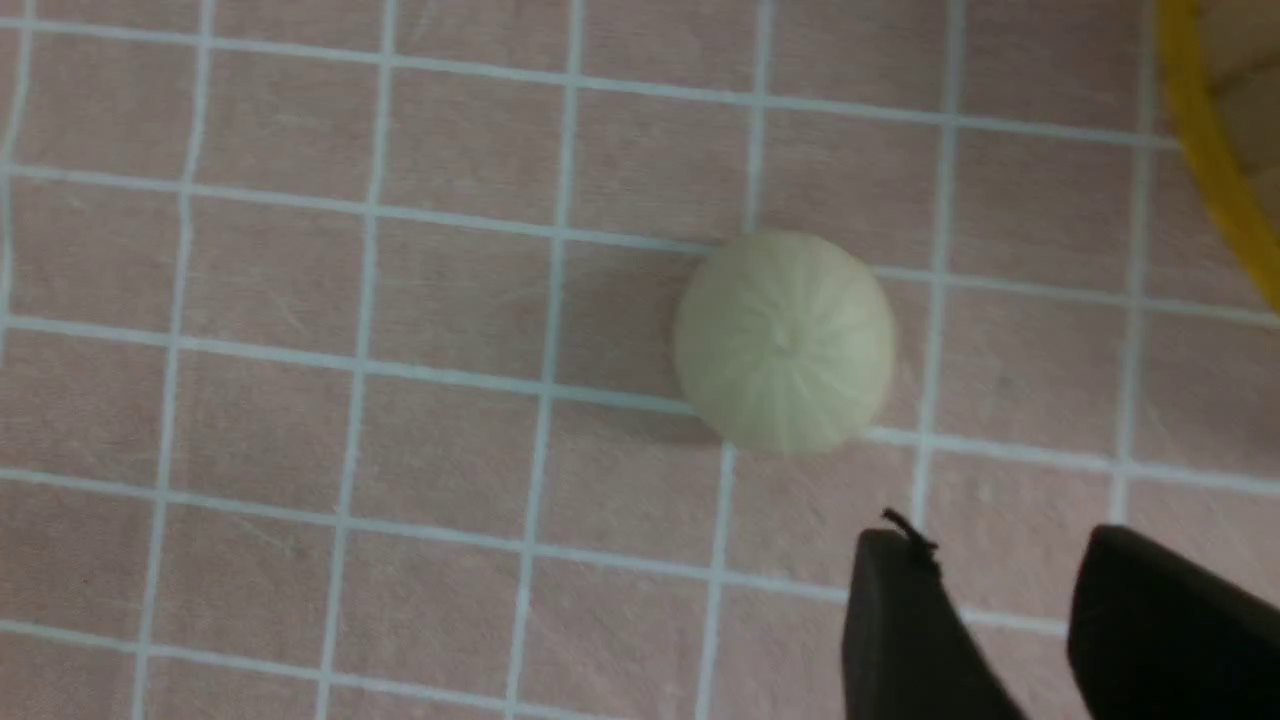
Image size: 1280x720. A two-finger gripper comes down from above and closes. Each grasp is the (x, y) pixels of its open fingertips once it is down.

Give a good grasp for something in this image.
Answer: [[688, 218], [870, 472]]

